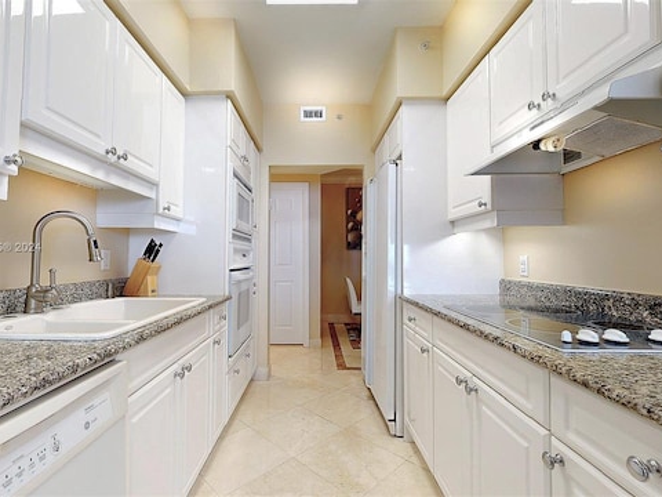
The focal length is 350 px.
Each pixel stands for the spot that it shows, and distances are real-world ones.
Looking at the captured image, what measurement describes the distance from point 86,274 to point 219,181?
0.93 metres

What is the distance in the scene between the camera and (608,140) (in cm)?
131

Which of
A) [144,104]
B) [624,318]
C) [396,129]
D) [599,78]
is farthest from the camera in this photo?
[396,129]

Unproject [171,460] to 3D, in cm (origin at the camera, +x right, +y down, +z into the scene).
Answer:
(-60, 79, 128)

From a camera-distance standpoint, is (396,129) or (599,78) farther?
(396,129)

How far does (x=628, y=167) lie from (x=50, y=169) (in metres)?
2.18

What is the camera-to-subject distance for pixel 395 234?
2322 mm

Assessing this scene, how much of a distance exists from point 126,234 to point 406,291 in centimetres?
181

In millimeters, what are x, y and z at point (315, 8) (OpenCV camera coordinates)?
(-109, -1494, 2193)

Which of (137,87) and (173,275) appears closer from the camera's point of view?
(137,87)

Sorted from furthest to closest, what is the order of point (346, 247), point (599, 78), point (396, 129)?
1. point (346, 247)
2. point (396, 129)
3. point (599, 78)

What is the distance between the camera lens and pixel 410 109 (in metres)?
2.39

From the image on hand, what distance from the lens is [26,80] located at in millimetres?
962

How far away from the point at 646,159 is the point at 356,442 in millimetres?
1949

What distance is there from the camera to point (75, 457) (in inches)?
27.6

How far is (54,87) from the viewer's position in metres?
1.06

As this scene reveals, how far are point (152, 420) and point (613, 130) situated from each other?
71.2 inches

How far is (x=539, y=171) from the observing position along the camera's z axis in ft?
5.92

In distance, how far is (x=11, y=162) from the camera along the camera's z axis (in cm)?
90

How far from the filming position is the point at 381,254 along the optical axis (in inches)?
96.4

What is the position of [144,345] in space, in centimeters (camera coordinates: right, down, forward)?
(-60, 31, 108)

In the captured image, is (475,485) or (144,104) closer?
(475,485)

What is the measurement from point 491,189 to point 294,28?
167 centimetres
